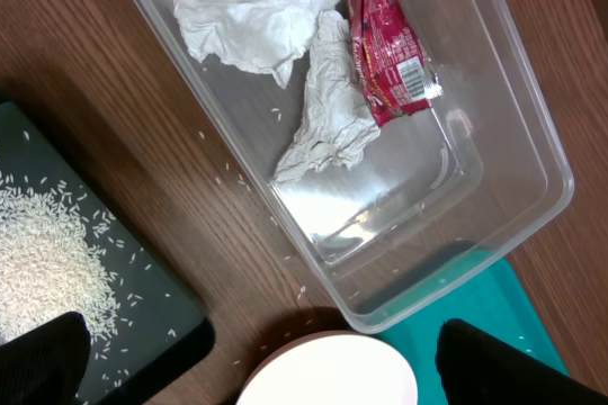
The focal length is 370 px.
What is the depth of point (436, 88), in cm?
29.1
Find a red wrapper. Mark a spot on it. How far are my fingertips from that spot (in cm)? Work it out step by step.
Where the fingertips would meet: pixel (260, 333), depth: about 9.5 cm
Red wrapper: pixel (390, 56), depth: about 28.3 cm
Forward = object depth - fingertip depth = 28.3 - 9.5 = 18.8 cm
Right of the fingertips: about 9.8 cm
Down from the fingertips: about -14.8 cm
Total distance = sqrt(forward^2 + right^2 + down^2) = sqrt(18.8^2 + 9.8^2 + (-14.8)^2) = 25.9 cm
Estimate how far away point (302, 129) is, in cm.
30.5
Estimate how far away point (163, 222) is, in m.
0.320
